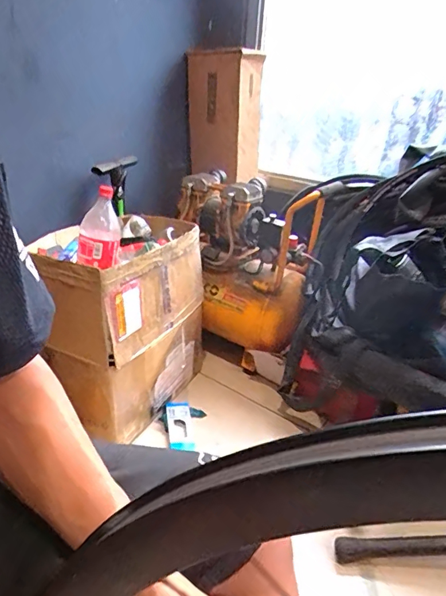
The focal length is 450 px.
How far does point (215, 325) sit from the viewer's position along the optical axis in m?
1.49

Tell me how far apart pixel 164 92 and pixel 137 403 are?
1109mm

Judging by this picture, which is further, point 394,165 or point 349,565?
point 394,165

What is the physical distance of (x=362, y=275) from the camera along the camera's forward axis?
1.17 metres

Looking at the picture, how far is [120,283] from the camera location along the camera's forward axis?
39.74 inches

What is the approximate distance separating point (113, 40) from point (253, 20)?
1.528ft

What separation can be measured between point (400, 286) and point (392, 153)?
2.237 feet

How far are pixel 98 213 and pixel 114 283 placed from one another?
163mm

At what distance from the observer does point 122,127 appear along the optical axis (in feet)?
4.50

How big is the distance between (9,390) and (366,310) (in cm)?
99.1

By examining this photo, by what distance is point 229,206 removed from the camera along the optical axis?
4.594ft

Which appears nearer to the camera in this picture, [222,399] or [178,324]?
[178,324]

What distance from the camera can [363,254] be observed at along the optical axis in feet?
3.72

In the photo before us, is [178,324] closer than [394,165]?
Yes

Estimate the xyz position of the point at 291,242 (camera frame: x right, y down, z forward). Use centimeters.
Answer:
(20.6, -16.8, 136.1)

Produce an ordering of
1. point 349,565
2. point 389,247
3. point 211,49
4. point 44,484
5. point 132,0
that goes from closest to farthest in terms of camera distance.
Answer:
point 44,484 → point 349,565 → point 389,247 → point 132,0 → point 211,49

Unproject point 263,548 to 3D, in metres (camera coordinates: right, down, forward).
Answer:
(0.049, 0.301, 0.546)

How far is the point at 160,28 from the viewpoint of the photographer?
1343mm

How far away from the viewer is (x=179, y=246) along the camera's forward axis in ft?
3.96

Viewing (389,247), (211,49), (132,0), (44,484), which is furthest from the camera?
(211,49)

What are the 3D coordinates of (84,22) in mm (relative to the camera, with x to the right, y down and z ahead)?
(-379, -753, 1240)

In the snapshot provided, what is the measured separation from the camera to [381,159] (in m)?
1.68

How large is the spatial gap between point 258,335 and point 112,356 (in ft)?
1.67
